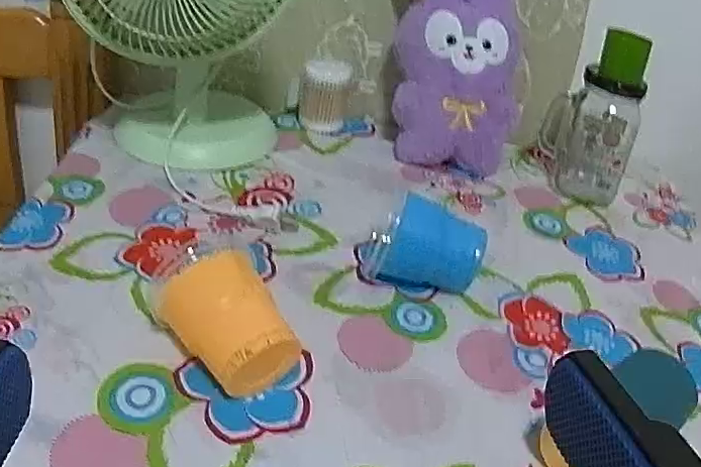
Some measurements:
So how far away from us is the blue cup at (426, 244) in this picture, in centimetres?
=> 44.2 centimetres
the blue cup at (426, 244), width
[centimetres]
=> 8.3 centimetres
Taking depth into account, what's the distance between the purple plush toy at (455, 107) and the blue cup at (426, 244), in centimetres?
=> 23.0 centimetres
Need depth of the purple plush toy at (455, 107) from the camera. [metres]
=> 0.624 metres
